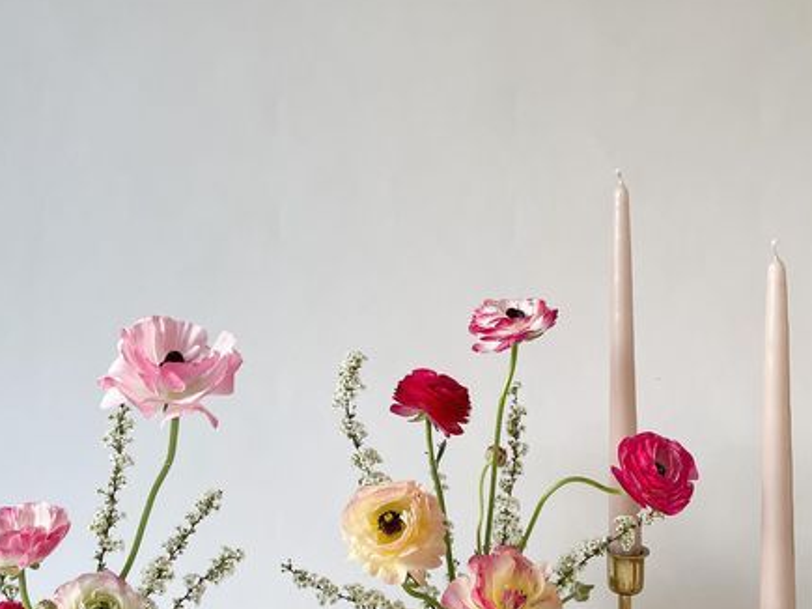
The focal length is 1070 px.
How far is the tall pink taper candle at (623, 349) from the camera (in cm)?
83.3
